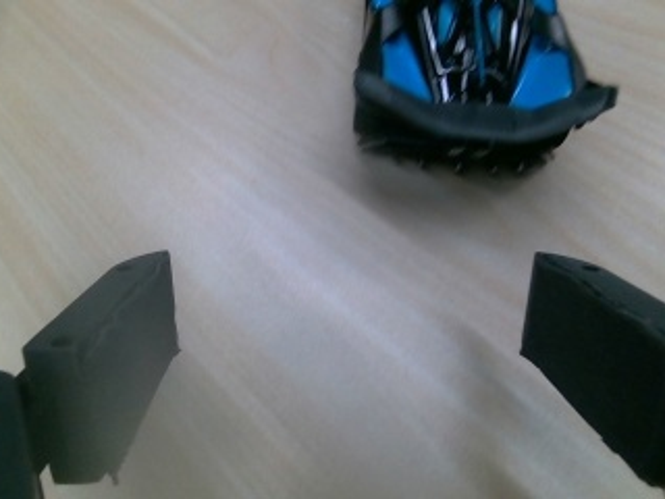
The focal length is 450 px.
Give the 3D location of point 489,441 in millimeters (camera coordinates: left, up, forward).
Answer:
(-38, -46, 111)

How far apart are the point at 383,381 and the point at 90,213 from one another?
0.342ft

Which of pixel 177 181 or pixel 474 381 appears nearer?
pixel 474 381

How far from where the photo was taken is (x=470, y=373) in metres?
0.118

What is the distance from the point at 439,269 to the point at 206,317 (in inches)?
2.66

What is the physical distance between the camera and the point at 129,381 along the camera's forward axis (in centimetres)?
7.3

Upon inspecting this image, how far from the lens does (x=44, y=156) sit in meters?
0.152

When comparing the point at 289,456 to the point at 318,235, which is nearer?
the point at 289,456

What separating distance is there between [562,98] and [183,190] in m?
0.113

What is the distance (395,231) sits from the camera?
13.7 cm

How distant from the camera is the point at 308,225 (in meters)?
0.138

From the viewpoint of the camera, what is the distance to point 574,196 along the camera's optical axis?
144 millimetres

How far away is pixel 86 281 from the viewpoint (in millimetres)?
130

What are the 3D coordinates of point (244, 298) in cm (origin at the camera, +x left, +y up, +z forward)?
(2.5, -1.4, 12.7)

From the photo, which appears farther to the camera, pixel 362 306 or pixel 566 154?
pixel 566 154

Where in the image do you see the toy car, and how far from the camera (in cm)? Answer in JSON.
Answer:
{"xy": [476, 84], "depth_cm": 13.3}

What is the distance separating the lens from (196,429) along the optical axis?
11.1 centimetres

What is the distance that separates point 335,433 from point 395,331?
0.031m
